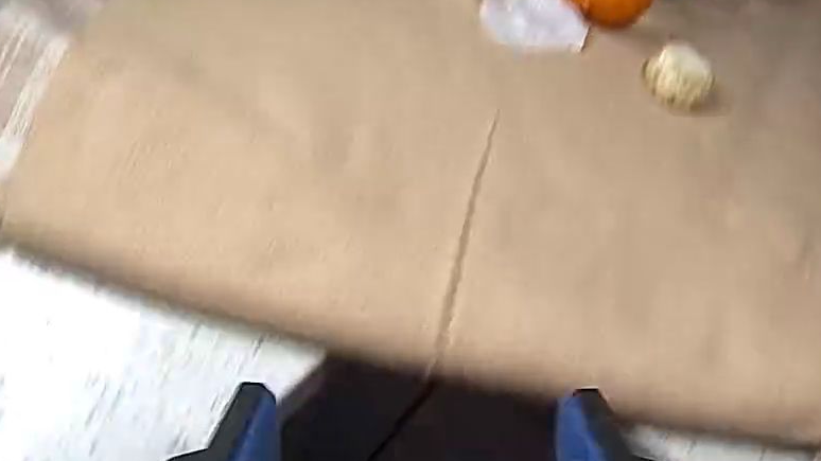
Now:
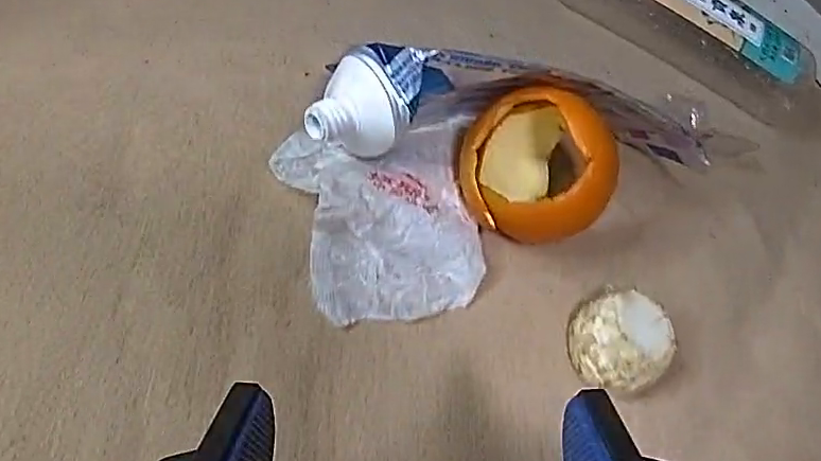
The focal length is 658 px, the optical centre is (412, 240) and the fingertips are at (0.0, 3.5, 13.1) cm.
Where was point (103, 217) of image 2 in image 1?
out of view
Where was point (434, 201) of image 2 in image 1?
out of view
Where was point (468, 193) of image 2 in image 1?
out of view
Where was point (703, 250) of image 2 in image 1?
[722, 50]
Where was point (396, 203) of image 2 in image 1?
out of view
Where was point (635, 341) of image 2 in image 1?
[687, 66]
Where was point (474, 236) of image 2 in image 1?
[577, 13]
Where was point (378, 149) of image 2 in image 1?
out of view
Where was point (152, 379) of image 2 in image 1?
[405, 68]
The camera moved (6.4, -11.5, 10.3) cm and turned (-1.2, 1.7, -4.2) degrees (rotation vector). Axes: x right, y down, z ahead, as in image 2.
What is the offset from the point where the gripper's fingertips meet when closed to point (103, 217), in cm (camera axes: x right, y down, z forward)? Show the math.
Same point in image 1: out of view, so can't triangulate
Depth ≈ 18.2 cm
Right of the camera ≈ -9.3 cm
Down from the camera ≈ -0.7 cm
From the fingertips = (right, down, depth) − fingertips = (-9.3, -0.7, 18.2) − (0.0, 3.5, 13.1) = (-9.3, -4.2, 5.1) cm
Between the fingers? no
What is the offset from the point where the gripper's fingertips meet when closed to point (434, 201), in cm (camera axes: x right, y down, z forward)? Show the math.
Same point in image 1: out of view, so can't triangulate
Depth ≈ 21.2 cm
Right of the camera = (x − centre x) × depth / focal length = (434 − 412) × 21.2 / 658 = 0.7 cm
Down from the camera = (y − centre y) × depth / focal length = (201 − 240) × 21.2 / 658 = -1.3 cm
From the fingertips = (right, down, depth) − fingertips = (0.7, -1.3, 21.2) − (0.0, 3.5, 13.1) = (0.7, -4.8, 8.1) cm
Between the fingers? no
